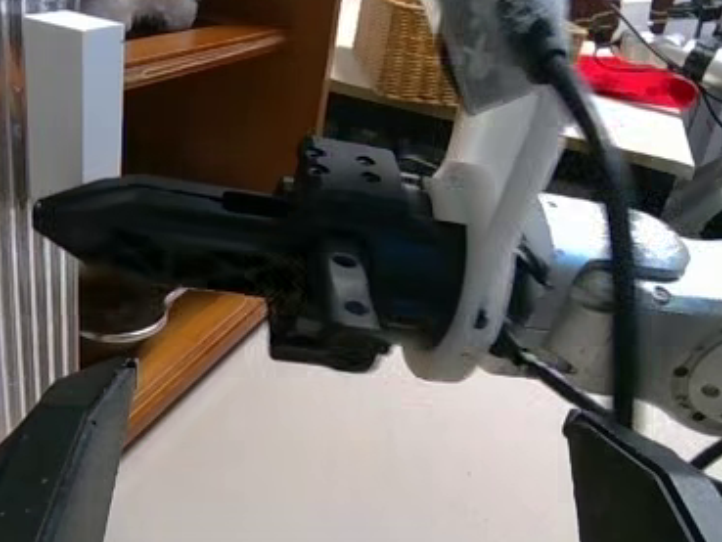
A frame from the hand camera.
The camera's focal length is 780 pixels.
The camera depth at the surface at (20, 378) is 233 mm.
Relative to the camera, the surface at (163, 439) sits at a depth of 358 mm.
Measured from the camera, the surface at (550, 42) is 167 mm away.
From where the picture was taken, the surface at (106, 28) is about 190 mm away.
